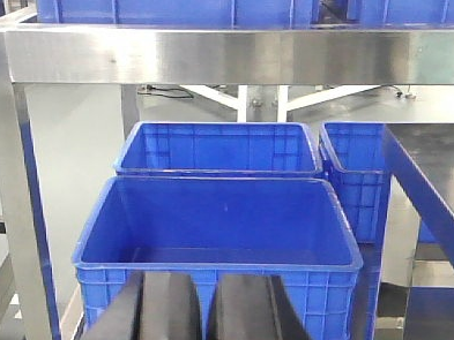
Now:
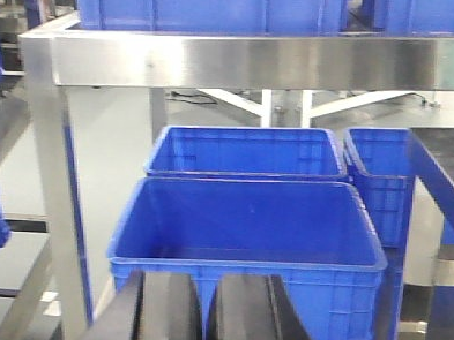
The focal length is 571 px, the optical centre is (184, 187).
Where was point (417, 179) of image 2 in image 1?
[393, 177]
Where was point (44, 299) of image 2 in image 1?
[14, 302]
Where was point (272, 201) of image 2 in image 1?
[246, 199]
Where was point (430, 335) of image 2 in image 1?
[407, 335]
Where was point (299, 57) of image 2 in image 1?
[271, 50]
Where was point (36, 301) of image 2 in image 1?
[5, 305]
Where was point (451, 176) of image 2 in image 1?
[428, 176]
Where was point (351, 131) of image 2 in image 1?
[327, 126]
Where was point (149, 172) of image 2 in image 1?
[119, 170]
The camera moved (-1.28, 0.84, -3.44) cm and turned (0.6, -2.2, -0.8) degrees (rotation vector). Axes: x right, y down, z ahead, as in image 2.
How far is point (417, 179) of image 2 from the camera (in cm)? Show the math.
Same point in image 1: (393, 177)
Lens distortion: small
Corrected for the turn = (393, 177) rotated by (-0.6, 2.2, 0.8) degrees = (418, 186)
Parallax in y = 186 - 179 = 7 px, too small to triangulate
Depth by eye ≈ 61.3 cm
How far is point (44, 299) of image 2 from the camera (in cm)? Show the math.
Same point in image 1: (14, 302)
Lens distortion: small
Corrected for the turn = (14, 302) rotated by (-0.6, 2.2, 0.8) degrees = (36, 305)
Parallax in x = 36 - 44 = -8 px, too small to triangulate
Depth by eye ≈ 162.9 cm
